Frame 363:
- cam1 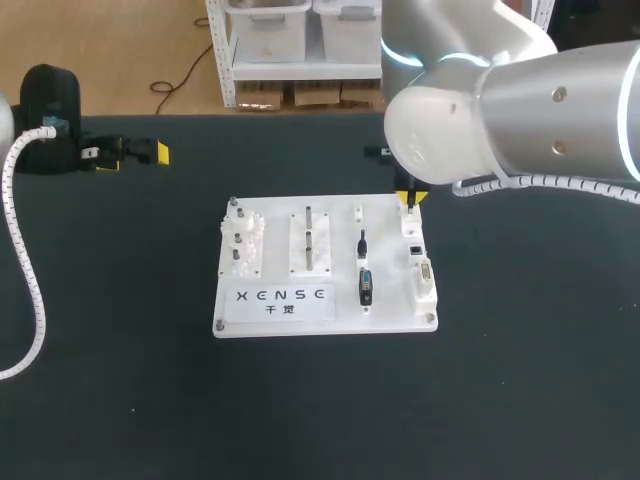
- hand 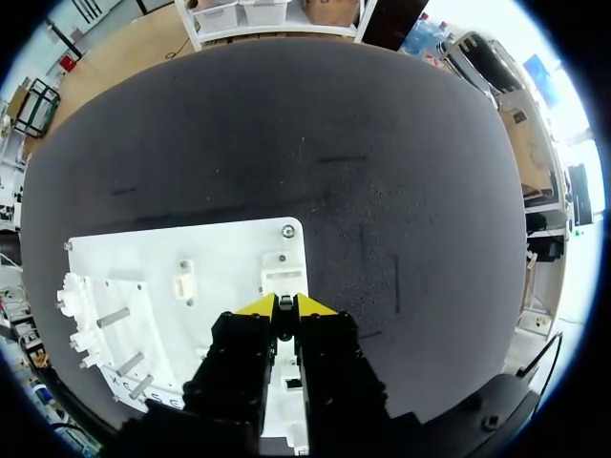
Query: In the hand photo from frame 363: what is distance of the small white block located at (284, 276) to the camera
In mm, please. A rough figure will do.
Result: 127 mm.
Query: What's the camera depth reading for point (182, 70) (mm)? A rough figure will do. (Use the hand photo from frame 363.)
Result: 161 mm.
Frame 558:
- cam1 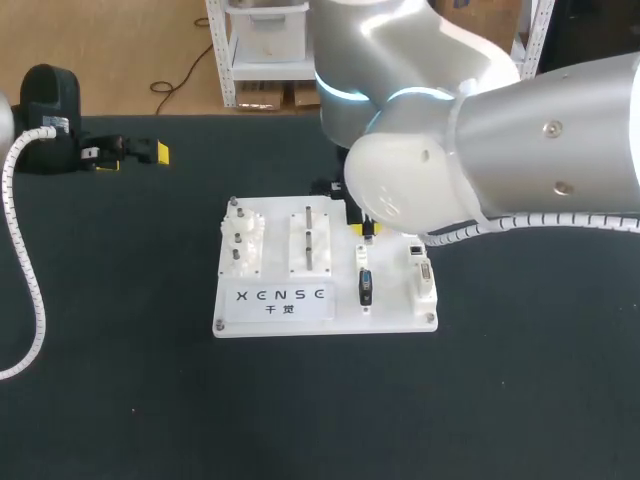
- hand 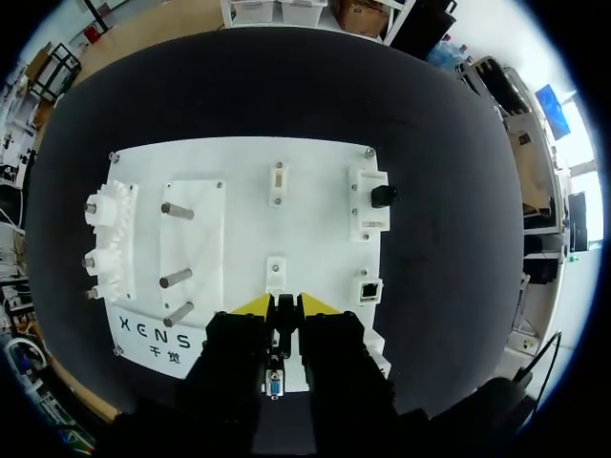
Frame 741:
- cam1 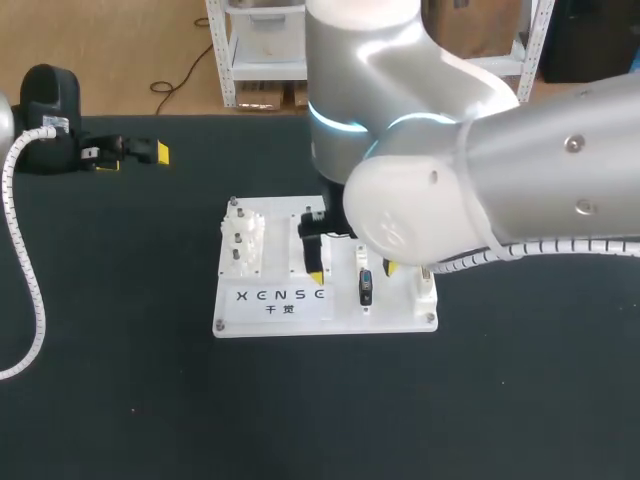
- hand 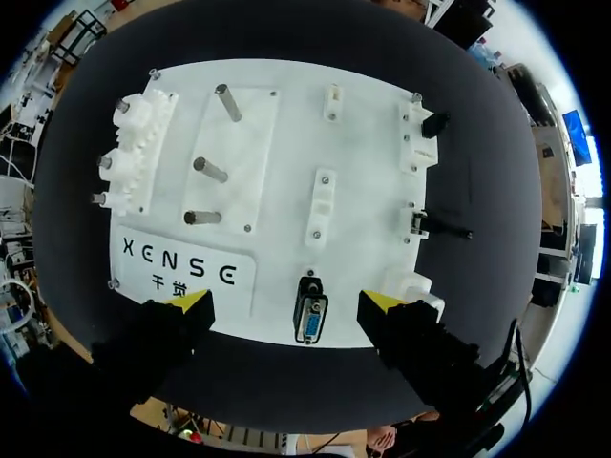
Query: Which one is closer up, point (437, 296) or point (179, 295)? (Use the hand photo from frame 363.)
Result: Point (179, 295).
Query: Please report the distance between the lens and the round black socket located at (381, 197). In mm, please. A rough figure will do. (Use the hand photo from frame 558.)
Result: 135 mm.
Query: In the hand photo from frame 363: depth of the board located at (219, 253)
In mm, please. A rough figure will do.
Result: 145 mm.
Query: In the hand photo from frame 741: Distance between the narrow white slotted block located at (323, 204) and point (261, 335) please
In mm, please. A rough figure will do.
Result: 121 mm.
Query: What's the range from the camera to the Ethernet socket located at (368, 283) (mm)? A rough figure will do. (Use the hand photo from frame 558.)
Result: 153 mm.
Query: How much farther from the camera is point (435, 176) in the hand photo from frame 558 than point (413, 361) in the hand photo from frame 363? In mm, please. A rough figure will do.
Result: 39 mm.
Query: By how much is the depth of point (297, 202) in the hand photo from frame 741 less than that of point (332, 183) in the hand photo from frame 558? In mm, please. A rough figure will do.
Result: 25 mm.
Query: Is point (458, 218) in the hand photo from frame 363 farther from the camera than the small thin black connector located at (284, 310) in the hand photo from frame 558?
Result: Yes.
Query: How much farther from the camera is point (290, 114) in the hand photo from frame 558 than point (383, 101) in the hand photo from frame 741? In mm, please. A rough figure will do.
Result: 36 mm.
